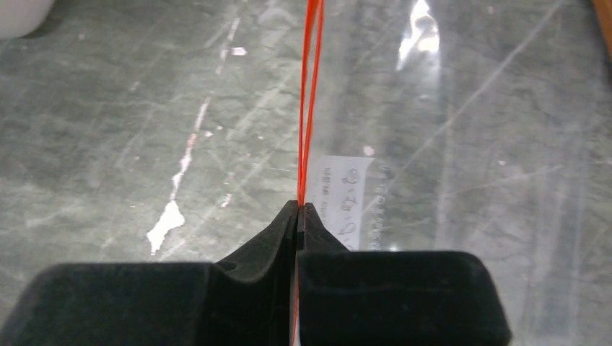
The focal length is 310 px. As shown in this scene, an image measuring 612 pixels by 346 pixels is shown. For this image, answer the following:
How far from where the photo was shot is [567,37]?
222mm

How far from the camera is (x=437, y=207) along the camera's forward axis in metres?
0.226

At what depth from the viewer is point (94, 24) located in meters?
0.209

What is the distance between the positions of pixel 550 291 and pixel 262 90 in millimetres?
260

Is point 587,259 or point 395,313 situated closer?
point 395,313

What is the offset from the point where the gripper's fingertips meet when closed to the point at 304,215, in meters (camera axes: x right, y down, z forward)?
(0.003, -0.002, -0.029)

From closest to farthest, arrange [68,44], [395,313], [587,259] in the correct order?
[395,313] < [68,44] < [587,259]

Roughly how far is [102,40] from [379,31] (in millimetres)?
189

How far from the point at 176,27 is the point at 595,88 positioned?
0.301 metres

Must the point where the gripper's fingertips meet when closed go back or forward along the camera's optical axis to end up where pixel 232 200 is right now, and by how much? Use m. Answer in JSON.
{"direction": "forward", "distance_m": 0.070}

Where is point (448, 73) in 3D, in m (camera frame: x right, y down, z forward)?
(0.097, -0.070, 0.220)

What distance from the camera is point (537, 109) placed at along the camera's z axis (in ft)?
0.736

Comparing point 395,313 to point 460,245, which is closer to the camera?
point 395,313

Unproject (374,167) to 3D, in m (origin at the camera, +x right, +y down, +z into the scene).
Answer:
(0.045, -0.003, 0.222)

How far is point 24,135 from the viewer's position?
0.693 feet

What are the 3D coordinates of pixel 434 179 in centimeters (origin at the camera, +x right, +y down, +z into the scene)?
(8.8, 0.6, 22.5)

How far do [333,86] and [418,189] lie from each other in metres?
0.095

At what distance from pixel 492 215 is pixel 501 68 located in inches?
4.18

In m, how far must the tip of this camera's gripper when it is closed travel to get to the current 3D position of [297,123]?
0.087

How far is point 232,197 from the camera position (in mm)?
220

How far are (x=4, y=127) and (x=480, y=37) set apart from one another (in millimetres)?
334

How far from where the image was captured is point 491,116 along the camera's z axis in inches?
8.80

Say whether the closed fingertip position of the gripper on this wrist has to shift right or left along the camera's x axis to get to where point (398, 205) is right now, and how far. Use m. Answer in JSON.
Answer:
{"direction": "right", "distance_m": 0.068}

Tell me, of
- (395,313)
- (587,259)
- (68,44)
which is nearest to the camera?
(395,313)

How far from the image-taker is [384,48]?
0.218 m

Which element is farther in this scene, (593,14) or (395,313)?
(593,14)

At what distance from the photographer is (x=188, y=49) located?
0.696ft
